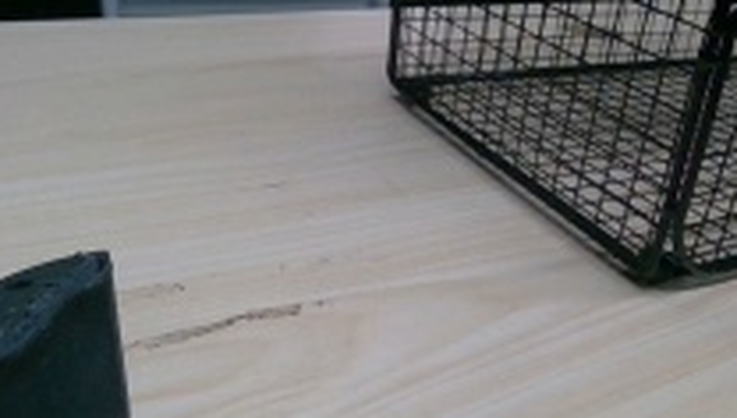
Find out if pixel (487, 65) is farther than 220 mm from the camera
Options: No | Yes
Yes

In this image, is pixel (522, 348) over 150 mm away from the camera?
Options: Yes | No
Yes

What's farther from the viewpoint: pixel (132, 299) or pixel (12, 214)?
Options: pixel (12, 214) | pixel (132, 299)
pixel (12, 214)

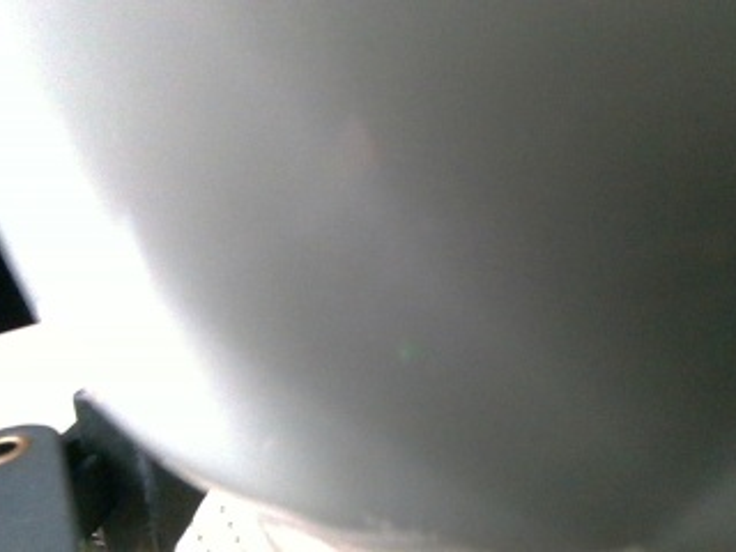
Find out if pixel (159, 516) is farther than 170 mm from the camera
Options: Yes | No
No

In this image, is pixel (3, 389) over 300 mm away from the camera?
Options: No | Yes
Yes

